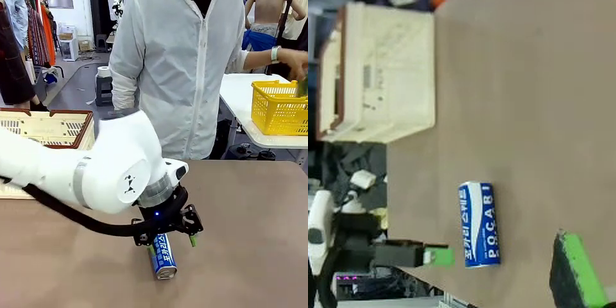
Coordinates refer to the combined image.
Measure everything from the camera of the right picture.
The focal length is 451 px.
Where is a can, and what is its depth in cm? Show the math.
Location: (479, 225)
Edges: (474, 182), (483, 266)
Size in pixels = √((483 − 474)² + (266 − 182)²) = 84 px
Physical size ≈ 13.0 cm
Depth = focal length × physical size / size in pixels = 451 × 13.0 / 84 = 69.8 cm
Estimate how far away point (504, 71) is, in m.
0.69
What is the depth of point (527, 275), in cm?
58.5
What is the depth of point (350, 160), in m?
1.92
